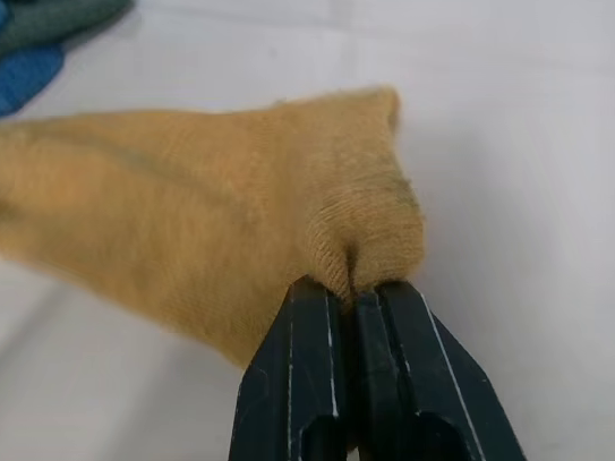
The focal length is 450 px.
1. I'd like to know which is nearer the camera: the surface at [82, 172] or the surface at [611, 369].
the surface at [611, 369]
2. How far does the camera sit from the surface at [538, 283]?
11.9 cm
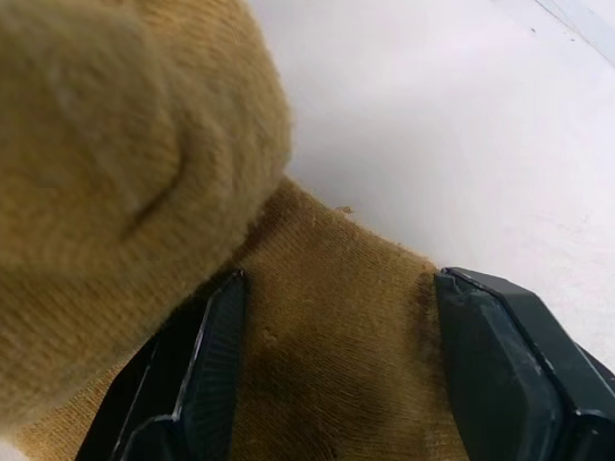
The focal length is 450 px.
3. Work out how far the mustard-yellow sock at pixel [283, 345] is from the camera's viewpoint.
9.3 cm
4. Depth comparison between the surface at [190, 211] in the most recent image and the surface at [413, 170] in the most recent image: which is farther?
the surface at [413, 170] in the most recent image
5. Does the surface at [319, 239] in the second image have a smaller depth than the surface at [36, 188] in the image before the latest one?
yep
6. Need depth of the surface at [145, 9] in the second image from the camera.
6.5 cm
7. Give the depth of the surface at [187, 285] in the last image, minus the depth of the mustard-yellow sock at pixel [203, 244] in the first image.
-4.6 cm
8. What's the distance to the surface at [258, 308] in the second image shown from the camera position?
9.5 cm
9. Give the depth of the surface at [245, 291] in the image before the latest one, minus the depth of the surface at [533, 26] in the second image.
-10.3 cm
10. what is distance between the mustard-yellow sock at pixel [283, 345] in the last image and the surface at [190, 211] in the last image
4.2 cm
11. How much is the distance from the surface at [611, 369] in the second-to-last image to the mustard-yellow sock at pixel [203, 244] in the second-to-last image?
10.4 cm
